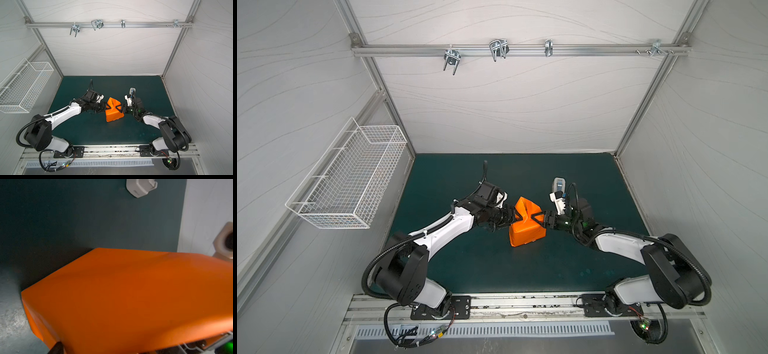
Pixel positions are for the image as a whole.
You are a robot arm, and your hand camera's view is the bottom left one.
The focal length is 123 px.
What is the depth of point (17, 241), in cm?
13.9
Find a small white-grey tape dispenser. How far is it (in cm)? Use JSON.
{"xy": [141, 184], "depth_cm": 23.3}
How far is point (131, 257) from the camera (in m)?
0.142
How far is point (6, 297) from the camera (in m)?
0.142
